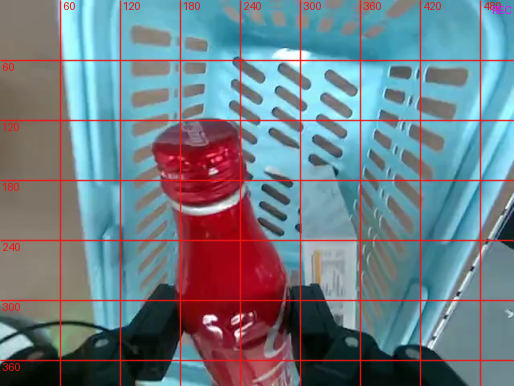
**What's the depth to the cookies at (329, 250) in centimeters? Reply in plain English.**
It's about 20.7 cm away.

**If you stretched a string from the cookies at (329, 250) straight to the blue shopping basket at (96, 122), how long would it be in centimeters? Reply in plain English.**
Best guess: 16.2 cm.

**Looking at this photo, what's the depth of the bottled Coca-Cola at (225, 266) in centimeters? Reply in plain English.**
It's about 10.5 cm away.

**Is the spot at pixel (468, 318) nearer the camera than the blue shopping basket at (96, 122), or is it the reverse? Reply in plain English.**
The blue shopping basket at (96, 122) sits closer.

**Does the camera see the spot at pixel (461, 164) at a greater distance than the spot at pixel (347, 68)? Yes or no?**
No

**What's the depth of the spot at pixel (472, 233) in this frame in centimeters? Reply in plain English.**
The depth is 16.8 cm.

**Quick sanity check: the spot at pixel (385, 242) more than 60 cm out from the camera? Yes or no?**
No

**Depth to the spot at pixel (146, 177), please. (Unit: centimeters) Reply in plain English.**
About 23.2 cm.

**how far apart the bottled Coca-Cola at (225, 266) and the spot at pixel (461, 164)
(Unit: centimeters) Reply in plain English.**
It comes to 14.1 cm.

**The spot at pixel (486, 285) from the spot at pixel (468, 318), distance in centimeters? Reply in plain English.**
It's about 17.4 cm.

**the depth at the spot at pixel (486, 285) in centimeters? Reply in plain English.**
Roughly 124.4 cm.

